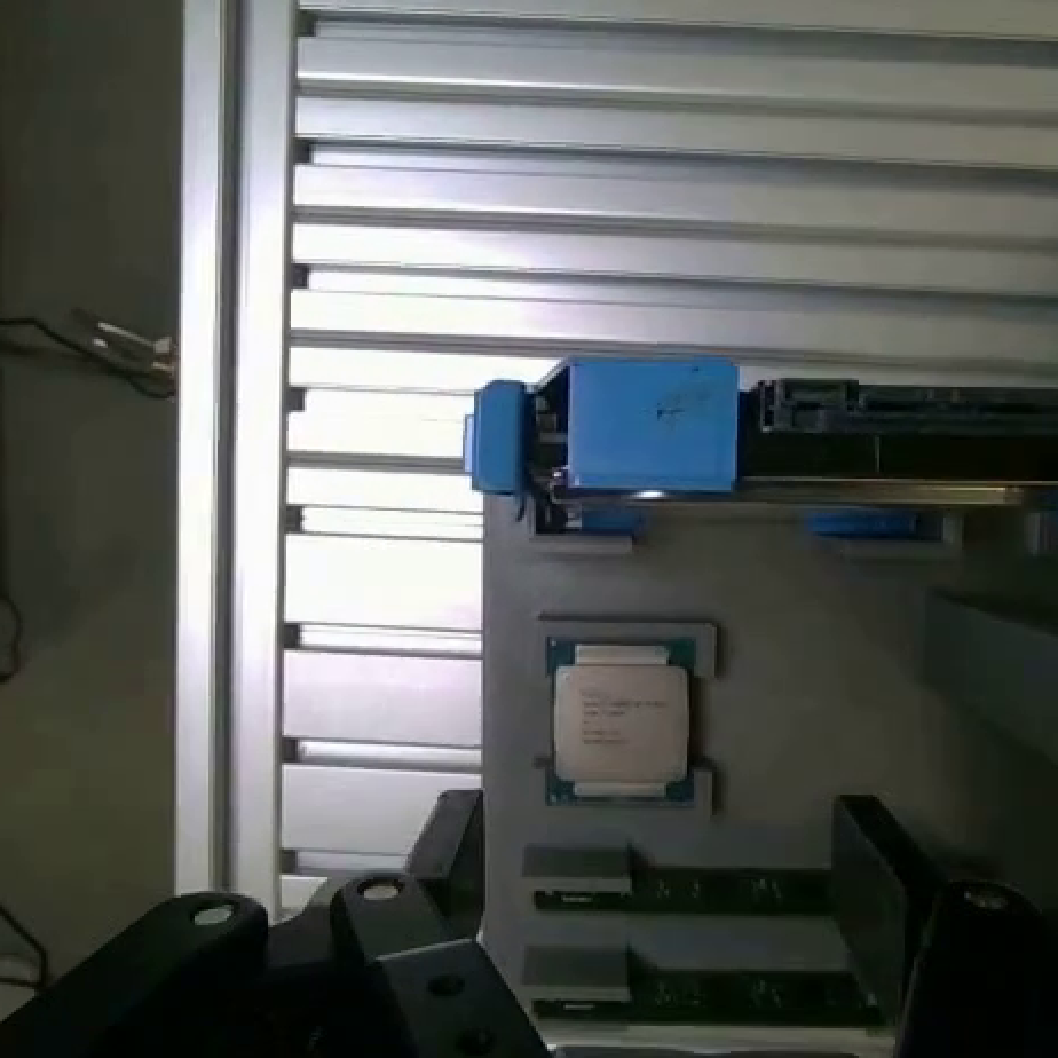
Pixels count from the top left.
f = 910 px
Operator: Please check if the cpu @ (621,715)'s width goes beyond 3cm. Yes or no?
Robot: yes
Operator: Estimate the distance between the camera and the cpu @ (621,715).
Robot: 28.2cm
